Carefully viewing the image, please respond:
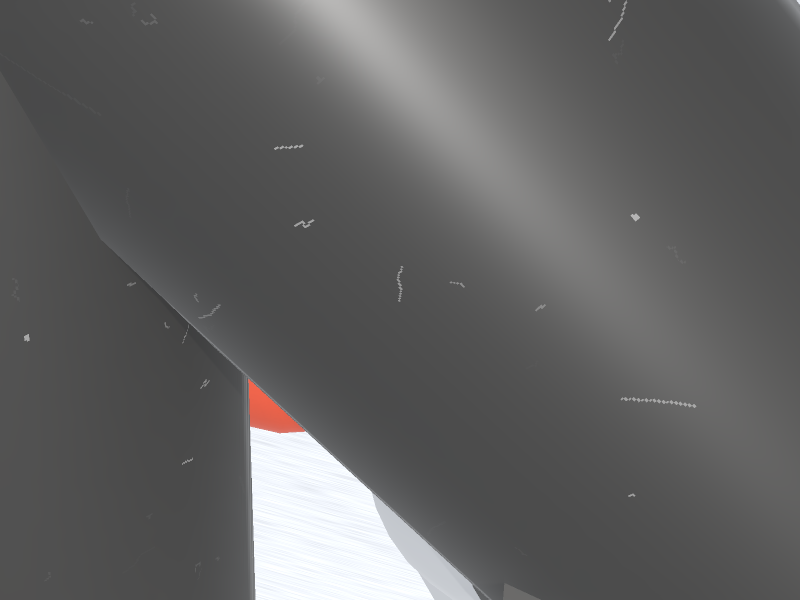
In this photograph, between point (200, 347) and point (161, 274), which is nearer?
point (161, 274)

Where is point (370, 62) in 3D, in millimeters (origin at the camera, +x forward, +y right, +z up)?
(208, -3, 22)

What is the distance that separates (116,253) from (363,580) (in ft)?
2.088

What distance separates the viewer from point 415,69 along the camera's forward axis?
21.0 centimetres

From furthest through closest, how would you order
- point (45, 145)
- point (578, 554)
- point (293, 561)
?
point (293, 561), point (578, 554), point (45, 145)

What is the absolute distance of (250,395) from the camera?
58.7 cm

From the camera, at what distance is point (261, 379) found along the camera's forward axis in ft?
0.795

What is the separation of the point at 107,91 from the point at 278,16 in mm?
18

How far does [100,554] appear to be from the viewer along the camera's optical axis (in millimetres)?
258

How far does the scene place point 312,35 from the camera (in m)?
0.206

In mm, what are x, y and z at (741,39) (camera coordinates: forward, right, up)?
(232, 35, 27)

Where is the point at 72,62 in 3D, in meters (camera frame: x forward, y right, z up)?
(0.207, -0.030, 0.022)

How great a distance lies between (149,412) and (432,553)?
0.147m

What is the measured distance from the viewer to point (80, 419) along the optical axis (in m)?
0.244

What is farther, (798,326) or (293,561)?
(293,561)

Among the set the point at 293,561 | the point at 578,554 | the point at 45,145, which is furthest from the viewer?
the point at 293,561

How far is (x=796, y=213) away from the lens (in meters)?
0.235

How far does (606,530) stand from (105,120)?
0.072 metres

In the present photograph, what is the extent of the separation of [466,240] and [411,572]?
2.138ft

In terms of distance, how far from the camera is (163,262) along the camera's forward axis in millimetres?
230

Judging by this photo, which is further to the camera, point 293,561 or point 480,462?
point 293,561

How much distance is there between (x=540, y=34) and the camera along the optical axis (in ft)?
0.702
